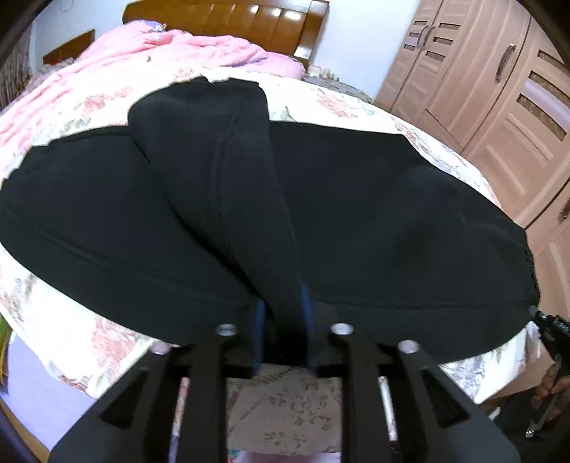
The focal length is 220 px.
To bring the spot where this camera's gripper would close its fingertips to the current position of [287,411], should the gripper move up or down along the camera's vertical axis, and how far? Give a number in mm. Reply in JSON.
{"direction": "down", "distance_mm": 69}

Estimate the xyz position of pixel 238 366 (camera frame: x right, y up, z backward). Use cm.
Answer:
(-1.6, -4.5, -6.4)

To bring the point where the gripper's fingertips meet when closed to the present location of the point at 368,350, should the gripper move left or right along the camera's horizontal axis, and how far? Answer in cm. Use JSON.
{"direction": "right", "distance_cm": 3.1}

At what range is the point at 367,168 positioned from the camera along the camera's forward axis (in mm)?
215

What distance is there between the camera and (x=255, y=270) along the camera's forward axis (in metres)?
0.118

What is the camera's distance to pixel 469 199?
24.7 centimetres

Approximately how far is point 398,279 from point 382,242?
0.109ft

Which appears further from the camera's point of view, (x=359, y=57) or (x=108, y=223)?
(x=359, y=57)

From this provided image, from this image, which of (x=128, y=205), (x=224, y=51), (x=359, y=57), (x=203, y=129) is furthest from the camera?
(x=359, y=57)

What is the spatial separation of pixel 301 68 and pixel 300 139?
1247mm

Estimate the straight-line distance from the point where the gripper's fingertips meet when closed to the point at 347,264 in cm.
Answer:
5.0

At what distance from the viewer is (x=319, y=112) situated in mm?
321

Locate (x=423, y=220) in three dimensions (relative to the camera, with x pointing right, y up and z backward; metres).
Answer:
(0.143, 0.014, -0.192)

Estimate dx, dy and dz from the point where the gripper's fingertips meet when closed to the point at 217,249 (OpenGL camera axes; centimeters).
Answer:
(-4.0, 2.5, -0.1)

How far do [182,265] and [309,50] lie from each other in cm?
169.8

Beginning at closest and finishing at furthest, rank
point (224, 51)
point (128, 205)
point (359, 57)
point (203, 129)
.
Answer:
point (128, 205), point (203, 129), point (224, 51), point (359, 57)

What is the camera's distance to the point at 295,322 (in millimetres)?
107

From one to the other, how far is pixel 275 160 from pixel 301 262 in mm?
102

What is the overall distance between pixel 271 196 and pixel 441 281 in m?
0.166

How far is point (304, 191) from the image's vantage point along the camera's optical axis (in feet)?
0.590

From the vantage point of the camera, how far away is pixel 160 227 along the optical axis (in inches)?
5.25

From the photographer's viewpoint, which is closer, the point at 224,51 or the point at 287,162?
the point at 287,162

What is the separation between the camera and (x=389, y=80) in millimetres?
1185

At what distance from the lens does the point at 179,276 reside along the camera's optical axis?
12.0 centimetres

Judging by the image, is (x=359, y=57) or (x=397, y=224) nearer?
(x=397, y=224)

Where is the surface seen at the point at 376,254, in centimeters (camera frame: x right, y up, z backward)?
(7.1, -1.5, -15.7)

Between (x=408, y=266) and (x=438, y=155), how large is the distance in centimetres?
39.1
